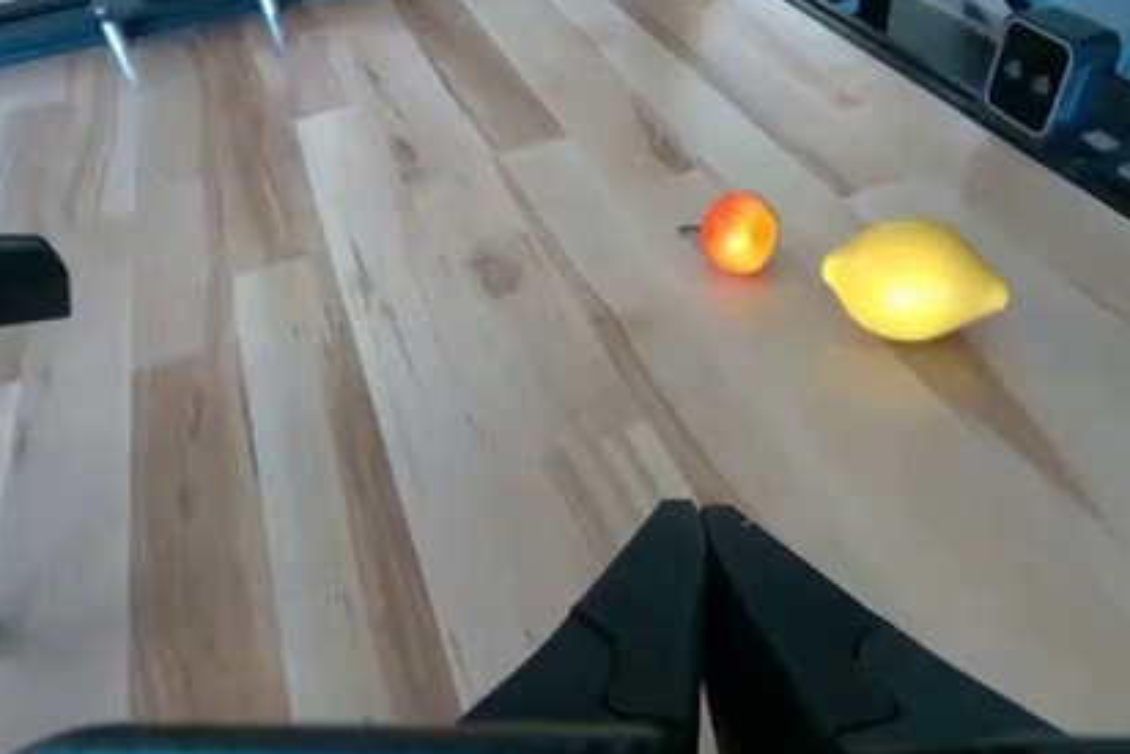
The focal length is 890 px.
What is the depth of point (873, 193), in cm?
40.5
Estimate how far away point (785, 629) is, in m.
0.073
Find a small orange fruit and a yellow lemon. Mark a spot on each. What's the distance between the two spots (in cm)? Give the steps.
Small orange fruit: at (739, 231), depth ~ 35.4 cm
Yellow lemon: at (917, 286), depth ~ 30.8 cm
Gap in the image plane ~ 6.2 cm
Depth gap = 35.4 - 30.8 = 4.6 cm
Total distance = sqrt(gap in the image plane**2 + depth gap**2) = sqrt(6.2**2 + 4.6**2) = 7.7 cm
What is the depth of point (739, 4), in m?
0.578
